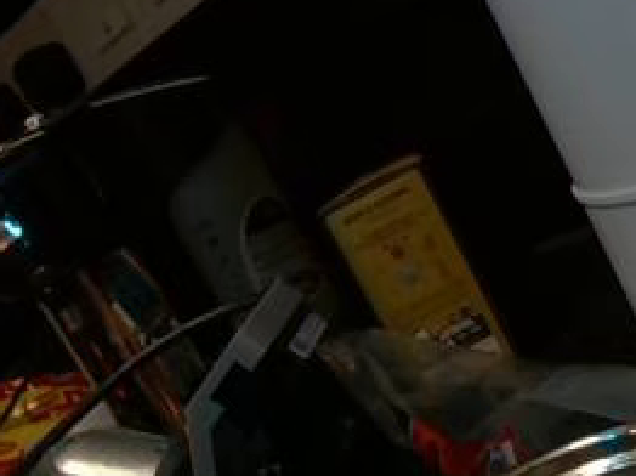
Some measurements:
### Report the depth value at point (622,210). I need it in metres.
0.384 m

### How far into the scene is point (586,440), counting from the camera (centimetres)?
30.2 cm

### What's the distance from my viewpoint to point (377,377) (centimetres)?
56.6 cm

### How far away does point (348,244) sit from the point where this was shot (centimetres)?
61.6 cm

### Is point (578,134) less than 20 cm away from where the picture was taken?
nope

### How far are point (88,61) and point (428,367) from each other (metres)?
0.414 m

